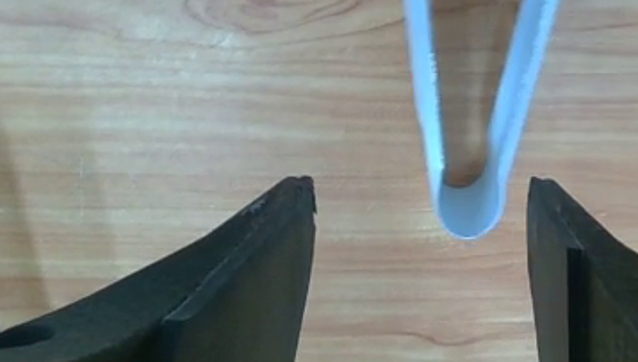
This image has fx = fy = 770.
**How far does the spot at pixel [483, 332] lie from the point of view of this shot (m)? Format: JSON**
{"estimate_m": 0.246}

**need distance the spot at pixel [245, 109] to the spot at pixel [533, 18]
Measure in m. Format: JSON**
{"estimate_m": 0.083}

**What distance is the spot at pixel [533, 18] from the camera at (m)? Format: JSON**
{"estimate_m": 0.191}

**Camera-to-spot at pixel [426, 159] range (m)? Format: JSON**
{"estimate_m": 0.218}

